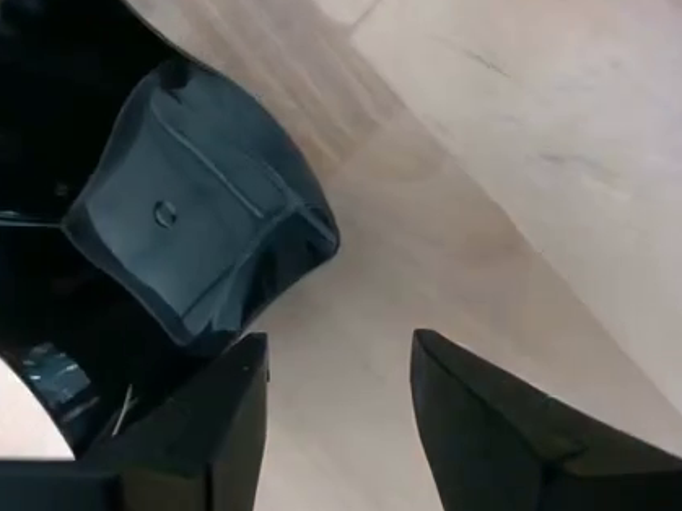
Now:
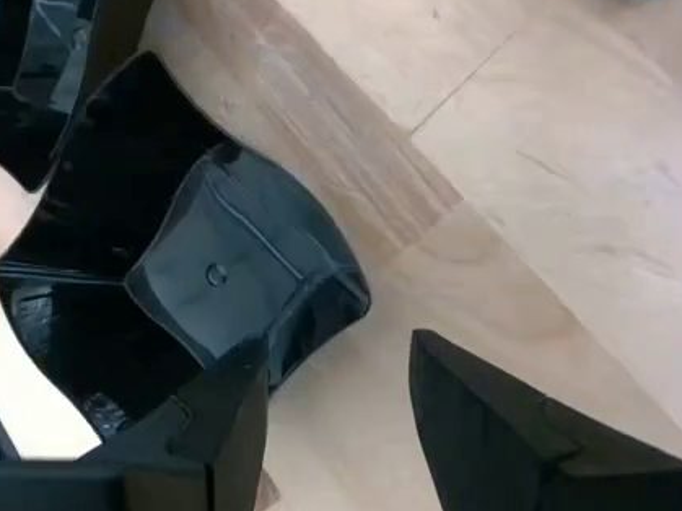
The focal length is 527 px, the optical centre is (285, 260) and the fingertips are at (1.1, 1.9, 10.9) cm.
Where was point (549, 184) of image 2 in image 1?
[496, 86]
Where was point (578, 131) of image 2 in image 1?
[528, 24]
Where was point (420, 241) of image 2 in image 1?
[359, 155]
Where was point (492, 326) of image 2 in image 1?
[439, 247]
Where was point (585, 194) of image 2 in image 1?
[532, 96]
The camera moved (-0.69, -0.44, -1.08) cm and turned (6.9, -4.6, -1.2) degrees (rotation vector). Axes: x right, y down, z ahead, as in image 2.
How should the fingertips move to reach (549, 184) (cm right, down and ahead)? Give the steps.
Same point in image 1: (496, 86)
Lens distortion: small
Corrected for the turn = (496, 86) rotated by (-6.9, 4.6, 1.2) degrees = (542, 154)
Disparity in y = 154 - 184 = -30 px
Pixels from centre = 154 - 260 = -106 px
Depth = (focal length * move down - pixels from centre * move ahead) / disparity = (527 * (-0.44) - (-106) * (-1.08)) / (-30) = (-231.88 - 114.48) / (-30) = -346.36 / (-30) = 11.5 cm
Right of the camera = (x - centre x) * depth / focal length = (549 - 285) * 11.5 / 527 = 5.8 cm
Down from the camera = (y - centre y) * depth / focal length = (184 - 260) * 11.5 / 527 = -1.7 cm
Offset = (right, down, depth) - fingertips = (5.8, -1.7, 11.5) - (1.1, 1.9, 10.9) = (4.7, -3.6, 0.6) cm
Between the fingers? no
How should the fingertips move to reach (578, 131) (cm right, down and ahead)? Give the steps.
Same point in image 1: (528, 24)
Lens distortion: small
Corrected for the turn = (528, 24) rotated by (-6.9, 4.6, 1.2) degrees = (573, 94)
Disparity in y = 94 - 131 = -37 px
Pixels from centre = 94 - 260 = -166 px
Depth = (focal length * move down - pixels from centre * move ahead) / disparity = (527 * (-0.44) - (-166) * (-1.08)) / (-37) = (-231.88 - 179.28) / (-37) = -411.16 / (-37) = 11.1 cm
Right of the camera = (x - centre x) * depth / focal length = (578 - 285) * 11.1 / 527 = 6.2 cm
Down from the camera = (y - centre y) * depth / focal length = (131 - 260) * 11.1 / 527 = -2.7 cm
Offset = (right, down, depth) - fingertips = (6.2, -2.7, 11.1) - (1.1, 1.9, 10.9) = (5.1, -4.6, 0.2) cm
Between the fingers? no
